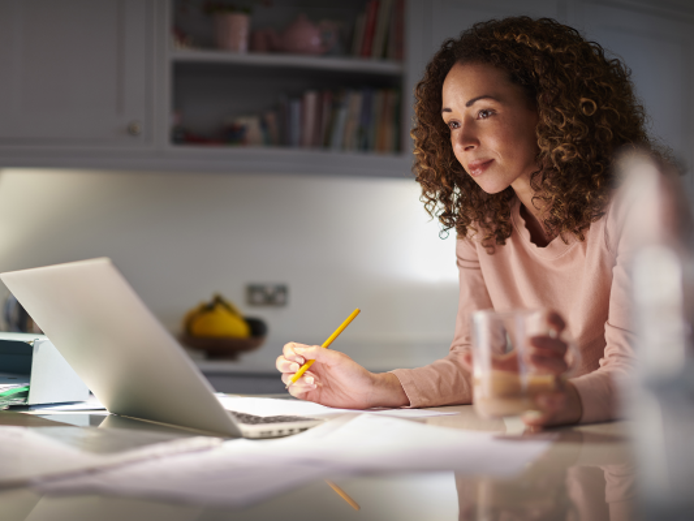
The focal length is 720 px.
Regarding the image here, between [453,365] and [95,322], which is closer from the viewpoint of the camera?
[95,322]

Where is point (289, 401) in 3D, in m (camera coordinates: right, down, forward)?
(-0.07, 0.17, 0.85)

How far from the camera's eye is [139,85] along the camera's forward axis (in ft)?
7.83

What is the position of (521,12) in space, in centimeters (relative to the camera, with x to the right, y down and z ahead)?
(64, -91, 263)

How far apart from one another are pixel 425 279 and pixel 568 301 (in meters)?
1.72

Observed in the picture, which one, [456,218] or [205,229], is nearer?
[456,218]

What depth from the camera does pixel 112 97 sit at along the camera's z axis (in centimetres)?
238

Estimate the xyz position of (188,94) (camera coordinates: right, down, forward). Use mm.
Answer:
(-590, -617, 2669)

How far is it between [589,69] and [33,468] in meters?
1.02

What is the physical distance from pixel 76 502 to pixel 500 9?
2.60 metres

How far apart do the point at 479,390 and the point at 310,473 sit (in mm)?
170

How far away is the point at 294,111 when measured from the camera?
2552 mm

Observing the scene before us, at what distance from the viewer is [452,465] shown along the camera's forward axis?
0.44 metres

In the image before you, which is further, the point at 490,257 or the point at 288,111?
the point at 288,111

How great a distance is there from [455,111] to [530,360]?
0.72 m

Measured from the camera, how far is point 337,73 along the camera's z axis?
8.79 feet

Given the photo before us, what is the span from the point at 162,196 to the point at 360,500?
245 centimetres

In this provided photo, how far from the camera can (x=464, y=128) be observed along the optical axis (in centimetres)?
116

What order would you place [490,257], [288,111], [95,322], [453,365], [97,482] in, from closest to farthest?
[97,482], [95,322], [453,365], [490,257], [288,111]

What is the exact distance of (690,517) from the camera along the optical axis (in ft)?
1.12

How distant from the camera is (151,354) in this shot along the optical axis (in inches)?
20.8

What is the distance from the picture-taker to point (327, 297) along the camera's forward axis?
9.12ft

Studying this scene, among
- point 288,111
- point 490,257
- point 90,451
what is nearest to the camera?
point 90,451
